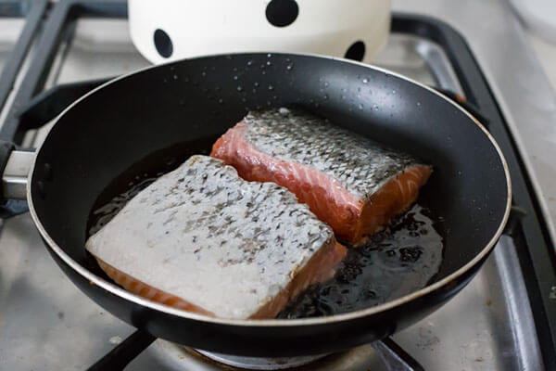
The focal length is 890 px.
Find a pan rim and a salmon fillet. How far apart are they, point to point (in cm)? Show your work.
Pan rim: pixel (271, 323), depth ≈ 39.4 cm
Salmon fillet: pixel (215, 243), depth ≈ 47.2 cm
Offset across the image ≈ 4.3 cm
Depth offset = 47.2 − 39.4 = 7.8 cm
Straight-line distance = √(offset across the image² + depth offset²) = √(4.3² + 7.8²) = 8.9 cm
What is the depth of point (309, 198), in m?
0.535
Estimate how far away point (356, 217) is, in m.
0.512
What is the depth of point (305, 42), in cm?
58.9
